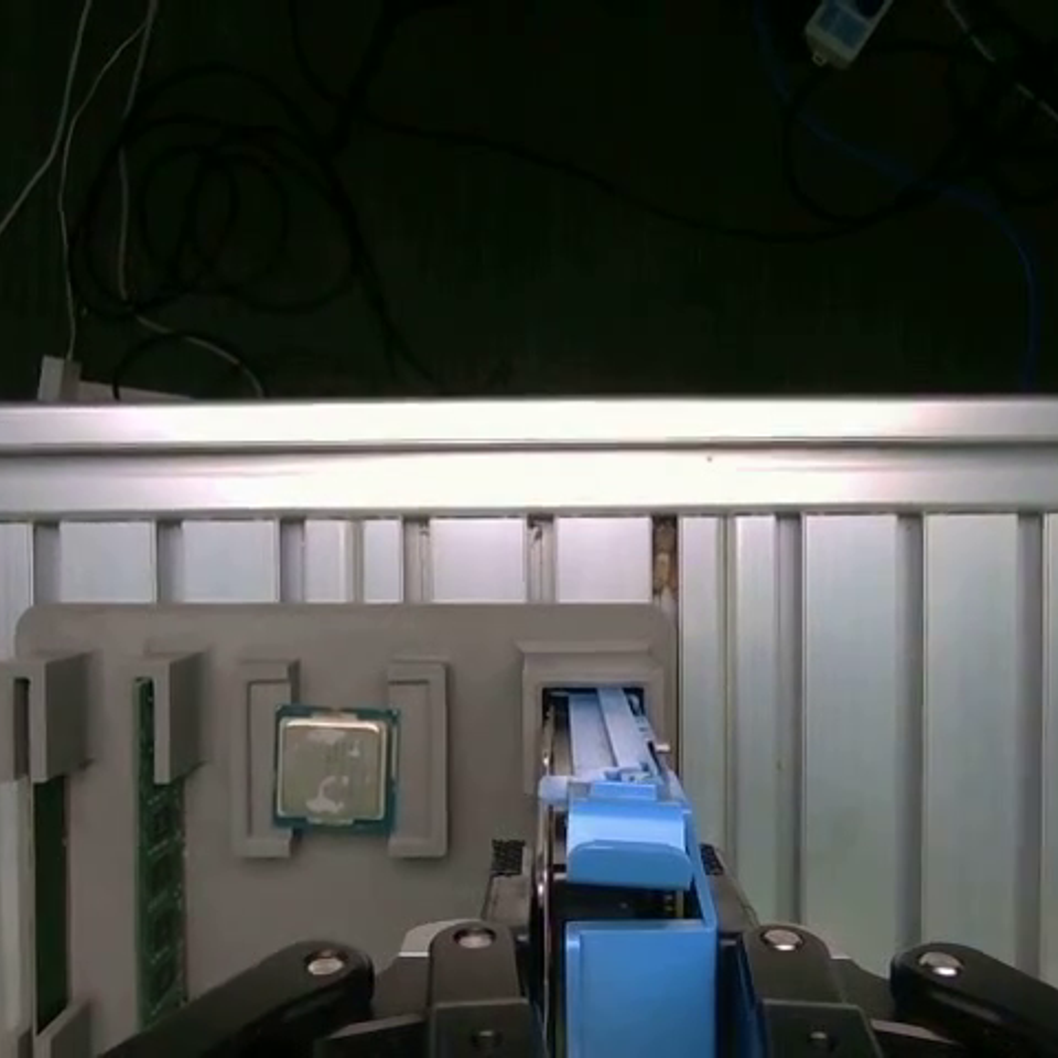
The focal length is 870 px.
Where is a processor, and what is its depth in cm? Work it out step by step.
Location: (333, 772)
Edges: (274, 765), (393, 771)
Apparent size = sqrt((393 - 274)**2 + (771 - 765)**2) = 119 px
True size ~ 3.6 cm
Distance = focal length * true size / apparent size = 870 * 3.6 / 119 = 26.3 cm
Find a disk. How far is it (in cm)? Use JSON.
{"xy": [616, 761], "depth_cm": 17.5}
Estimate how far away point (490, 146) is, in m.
1.113
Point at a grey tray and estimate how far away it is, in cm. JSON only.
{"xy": [474, 640], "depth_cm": 27.3}
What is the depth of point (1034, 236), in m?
1.130
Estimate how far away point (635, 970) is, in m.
0.115
